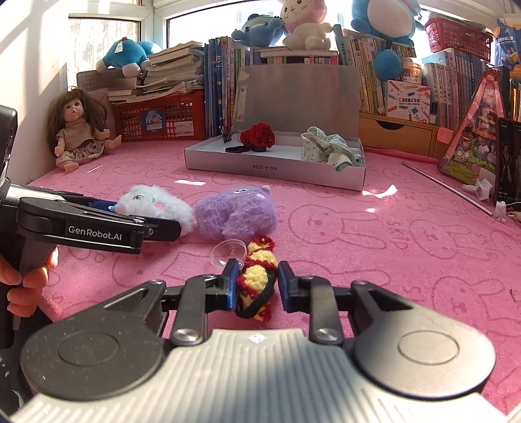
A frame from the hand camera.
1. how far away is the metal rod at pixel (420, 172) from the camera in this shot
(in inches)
Around 16.0 in.
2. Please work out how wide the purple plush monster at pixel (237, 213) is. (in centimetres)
7.4 cm wide.
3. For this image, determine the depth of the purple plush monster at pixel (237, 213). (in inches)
Somewhere near 8.5 in.
